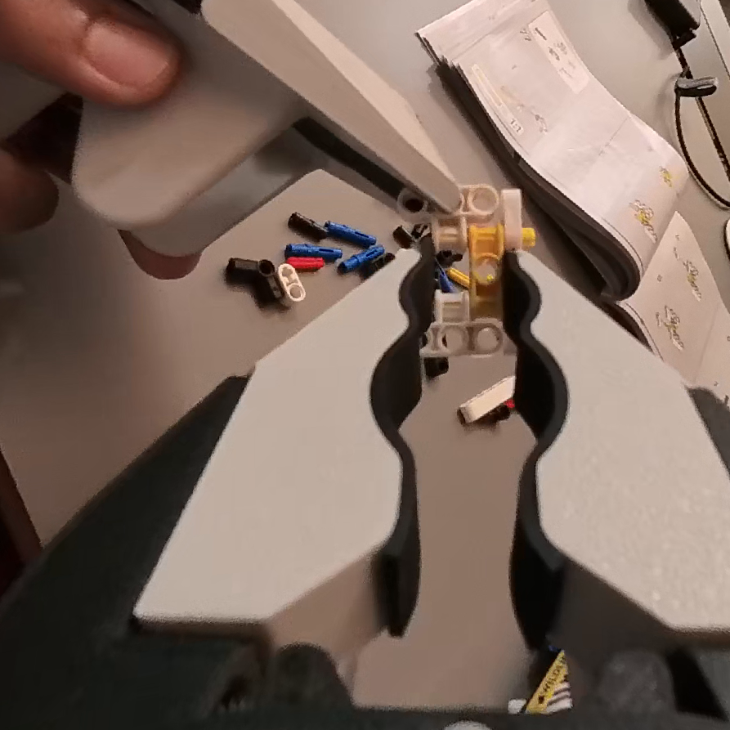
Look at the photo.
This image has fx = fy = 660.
From where this photo was taken, how far away is the spot at (617, 66), in cm? Roughly is fine.
47cm.
Find the depth of the spot at (233, 76). Measure in cm. Roughly is fine.
That's 14cm.
Check the photo: how much farther is the spot at (563, 158) than the spot at (332, 66), in cm? Roughly is fine.
That's about 24cm.
Camera-wise, the spot at (345, 254) or the spot at (108, 513), which is closer?
The spot at (108, 513) is nearer the lens.
How far do you reckon the spot at (563, 158) is from the spot at (108, 513), in cm? Roughly is fine.
Approximately 35cm.
Looking at this photo, what's the depth of the spot at (126, 494), in cm? Roughly is fine.
8cm, roughly.
